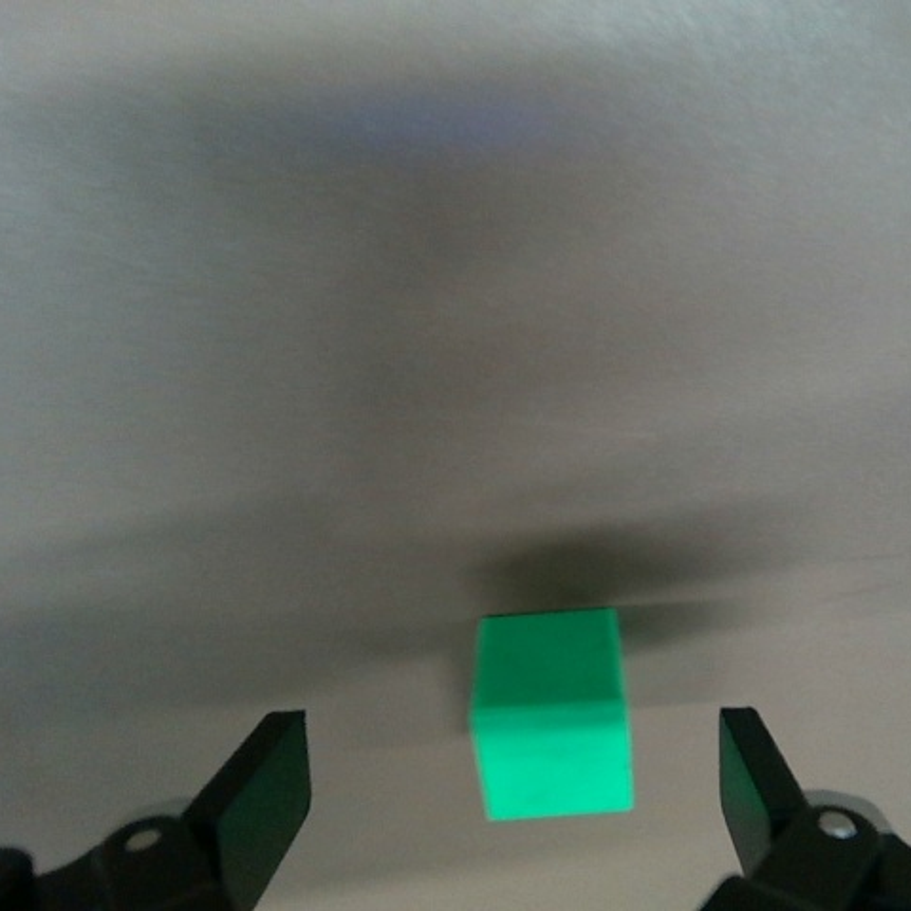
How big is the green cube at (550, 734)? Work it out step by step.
Real span ≈ 4.8 cm
Opposite edges: (541, 613), (557, 815)
Span in the image = sqrt((557 - 541)^2 + (815 - 613)^2) = 203 px
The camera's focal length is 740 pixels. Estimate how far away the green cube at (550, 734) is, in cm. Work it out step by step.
Depth = focal length * real span / span in the image = 740 * 4.8 / 203 = 17.5 cm
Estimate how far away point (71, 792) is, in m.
0.22
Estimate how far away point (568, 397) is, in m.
0.17
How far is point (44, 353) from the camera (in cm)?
15.9
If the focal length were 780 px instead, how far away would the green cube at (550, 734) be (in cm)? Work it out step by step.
Depth = focal length * real span / span in the image = 780 * 4.8 / 203 = 18.4 cm
